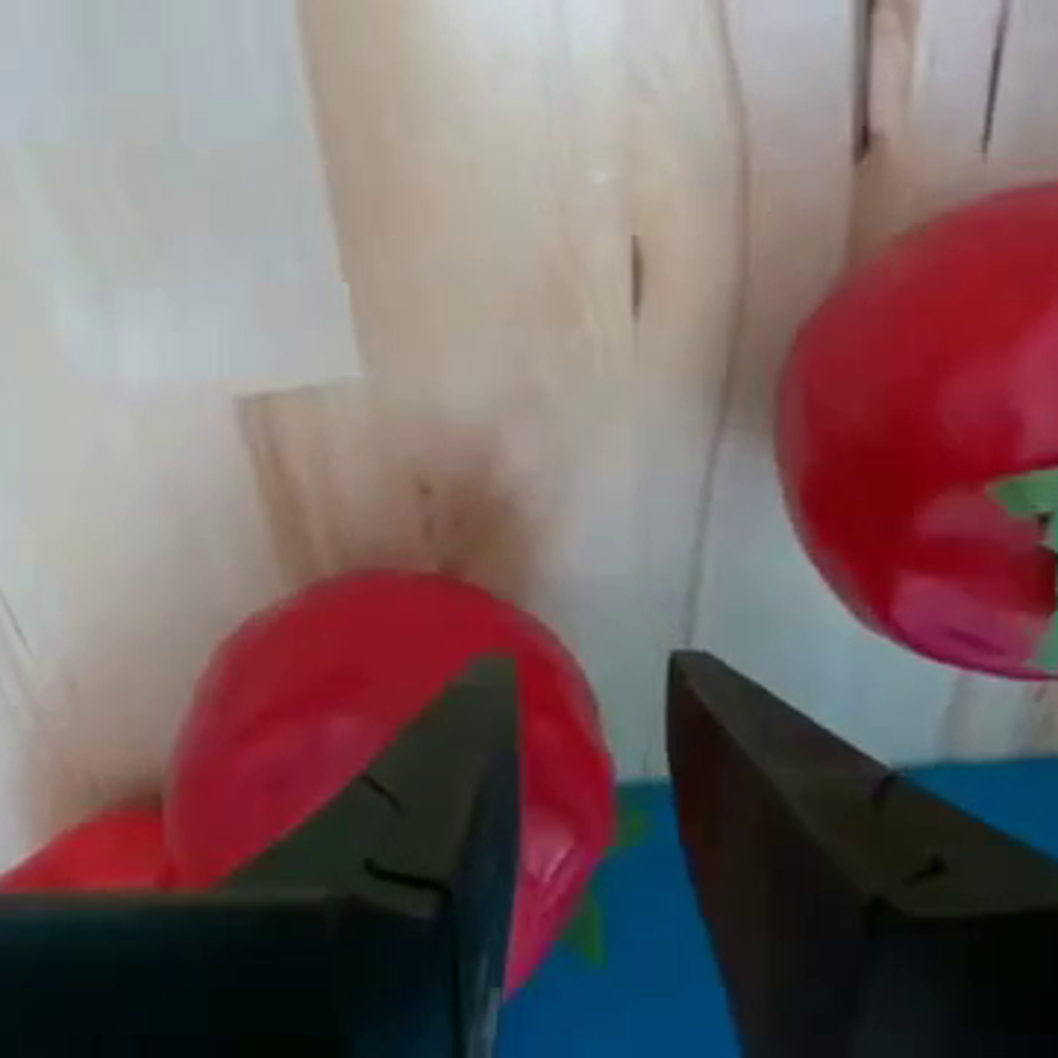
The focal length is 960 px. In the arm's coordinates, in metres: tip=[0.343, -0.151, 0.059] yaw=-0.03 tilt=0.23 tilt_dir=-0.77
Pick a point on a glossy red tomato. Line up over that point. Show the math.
Glossy red tomato: at (971, 365)
Going straight down, the gripper lands at: (505, 465)
Error right in the picture ≈ 0.045 m
Error up in the picture ≈ 0.032 m
Picture right, in the arm's axes = (cos(yaw), sin(yaw)) = (cos(-0.03), sin(-0.03)) = (1.000, -0.030)
Picture up, in the arm's axes = (-sin(yaw), cos(yaw)) = (0.030, 1.000)
Move = error right · picture right + error up · picture up = 0.045 · (1.000, -0.030) + 0.032 · (0.030, 1.000) = (0.046, 0.031) m
New position = tip + move = (0.343, -0.151) + (0.046, 0.031) = (0.389, -0.120) m
Length of the move = √(0.046² + 0.031²) = 0.055 m
Lined up before the move (within 0.02 m)? 0.055 ≥ 0.02, so no
